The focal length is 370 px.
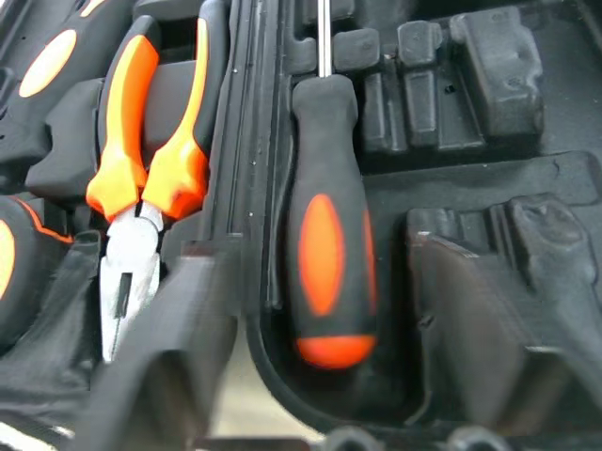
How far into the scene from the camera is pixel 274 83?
0.134 m

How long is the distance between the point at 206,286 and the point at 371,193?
7.5cm

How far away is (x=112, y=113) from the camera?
143 millimetres

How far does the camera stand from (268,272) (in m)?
0.106

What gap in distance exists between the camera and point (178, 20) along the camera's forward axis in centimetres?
17.4

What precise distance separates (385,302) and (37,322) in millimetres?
112

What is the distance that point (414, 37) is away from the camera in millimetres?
133

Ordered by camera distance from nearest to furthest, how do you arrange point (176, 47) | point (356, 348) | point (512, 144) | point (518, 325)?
point (518, 325), point (356, 348), point (512, 144), point (176, 47)

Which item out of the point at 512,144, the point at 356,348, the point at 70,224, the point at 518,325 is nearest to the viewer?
the point at 518,325

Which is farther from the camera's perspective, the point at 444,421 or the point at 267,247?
the point at 267,247

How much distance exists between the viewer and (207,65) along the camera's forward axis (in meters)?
0.144

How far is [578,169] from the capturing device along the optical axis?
4.60 inches

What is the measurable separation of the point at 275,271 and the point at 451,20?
0.367ft

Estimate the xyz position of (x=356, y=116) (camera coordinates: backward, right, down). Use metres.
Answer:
(-0.128, 0.019, -0.039)

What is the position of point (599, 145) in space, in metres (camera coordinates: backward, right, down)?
(-0.119, 0.097, -0.027)

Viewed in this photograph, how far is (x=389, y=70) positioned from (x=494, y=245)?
0.237 feet

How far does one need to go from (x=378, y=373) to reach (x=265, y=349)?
33mm

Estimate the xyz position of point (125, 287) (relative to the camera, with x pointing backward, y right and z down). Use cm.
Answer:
(-11.7, -5.6, 1.9)

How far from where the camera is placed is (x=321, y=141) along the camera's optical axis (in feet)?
0.392

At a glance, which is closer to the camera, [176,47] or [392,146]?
[392,146]

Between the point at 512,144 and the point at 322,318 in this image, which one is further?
the point at 512,144

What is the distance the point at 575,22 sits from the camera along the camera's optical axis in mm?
137
